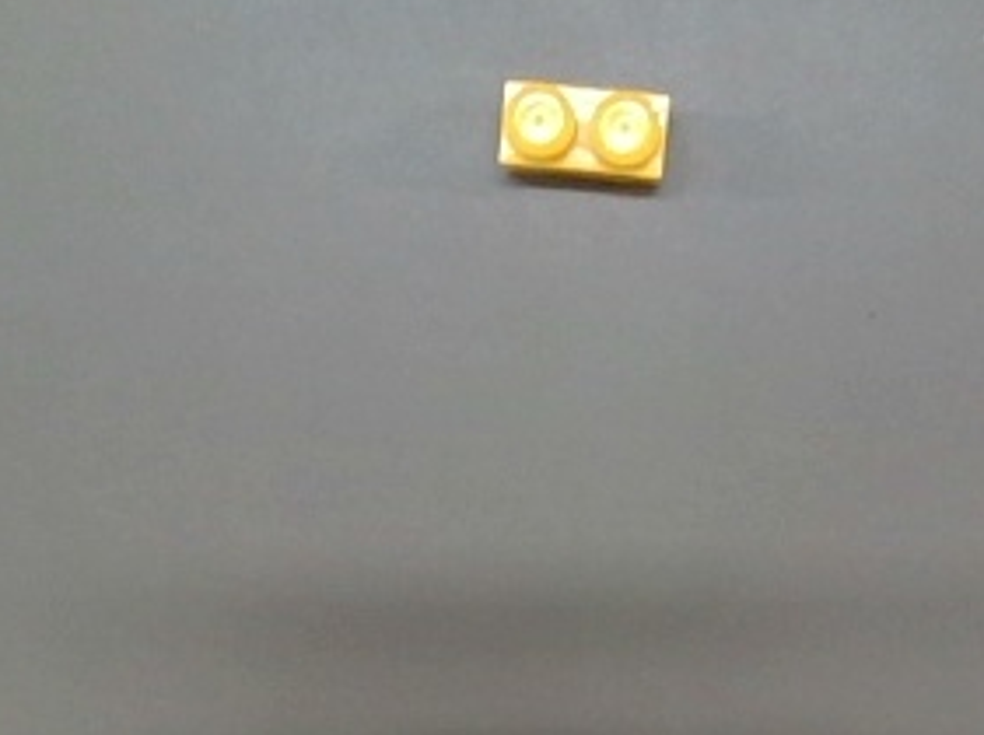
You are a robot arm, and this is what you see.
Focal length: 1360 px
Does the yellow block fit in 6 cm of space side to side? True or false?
True.

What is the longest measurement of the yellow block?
It's about 6.0 cm long.

